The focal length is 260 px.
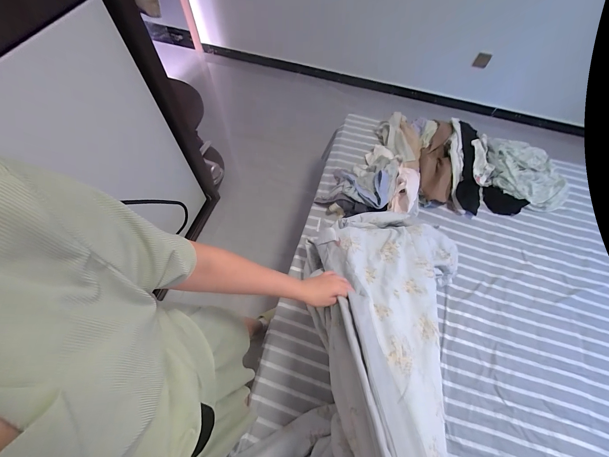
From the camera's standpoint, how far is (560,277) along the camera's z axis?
91.5 cm

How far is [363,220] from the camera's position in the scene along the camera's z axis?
88.9 centimetres

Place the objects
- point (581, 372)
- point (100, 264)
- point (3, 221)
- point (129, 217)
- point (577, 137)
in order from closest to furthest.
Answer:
point (3, 221) < point (100, 264) < point (129, 217) < point (581, 372) < point (577, 137)

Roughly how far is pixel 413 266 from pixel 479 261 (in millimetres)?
420

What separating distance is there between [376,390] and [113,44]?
112.4 cm

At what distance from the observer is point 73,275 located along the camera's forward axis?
7.46 inches

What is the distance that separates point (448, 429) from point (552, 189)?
1009 millimetres

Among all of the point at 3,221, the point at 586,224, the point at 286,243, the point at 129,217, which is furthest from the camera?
the point at 286,243

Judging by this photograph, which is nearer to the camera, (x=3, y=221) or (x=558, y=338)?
(x=3, y=221)

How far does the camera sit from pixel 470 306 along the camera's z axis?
0.87 meters

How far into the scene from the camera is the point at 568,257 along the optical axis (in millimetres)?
950

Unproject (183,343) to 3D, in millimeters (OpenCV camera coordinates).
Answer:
(-179, 171, 378)

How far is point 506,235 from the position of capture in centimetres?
99.0

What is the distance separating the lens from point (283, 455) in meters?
0.62

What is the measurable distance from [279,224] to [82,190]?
60.88 inches

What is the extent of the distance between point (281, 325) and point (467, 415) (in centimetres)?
59.2

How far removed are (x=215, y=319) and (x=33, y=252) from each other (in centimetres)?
40.8

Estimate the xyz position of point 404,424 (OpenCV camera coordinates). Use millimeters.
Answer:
(138, 271, 353)

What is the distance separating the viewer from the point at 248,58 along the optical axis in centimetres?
211.6

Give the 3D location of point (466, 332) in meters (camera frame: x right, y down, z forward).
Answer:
(0.527, 0.339, 0.833)

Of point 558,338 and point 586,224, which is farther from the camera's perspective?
point 586,224

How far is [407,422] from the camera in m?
0.36
